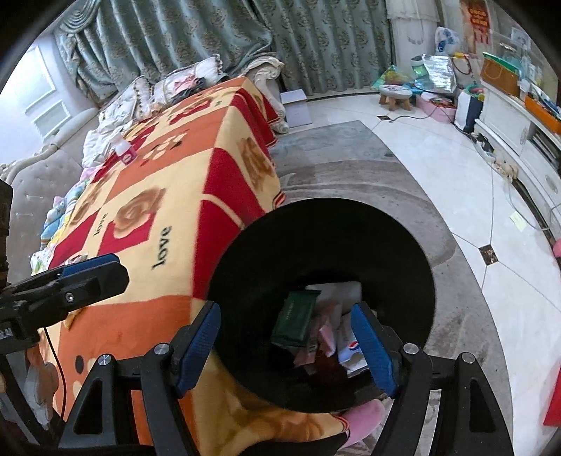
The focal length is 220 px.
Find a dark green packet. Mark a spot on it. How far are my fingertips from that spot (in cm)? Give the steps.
Where the fingertips would meet: at (284, 309), depth: about 12.9 cm
Dark green packet: at (296, 322), depth: about 27.6 cm
Ahead = object depth - fingertip depth = 27.6 - 12.9 = 14.7 cm
Right of the fingertips: about 1.8 cm
Down from the fingertips: about 6.1 cm
Straight-line distance = sqrt(ahead^2 + right^2 + down^2) = sqrt(14.7^2 + 1.8^2 + 6.1^2) = 16.0 cm
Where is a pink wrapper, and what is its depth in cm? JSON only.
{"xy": [328, 335], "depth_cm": 25.9}
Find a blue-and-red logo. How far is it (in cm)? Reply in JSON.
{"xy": [350, 350], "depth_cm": 24.7}
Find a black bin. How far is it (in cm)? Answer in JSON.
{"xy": [315, 245], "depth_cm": 27.4}
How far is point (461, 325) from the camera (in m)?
0.467
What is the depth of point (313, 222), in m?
0.242
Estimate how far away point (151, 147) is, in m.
0.475
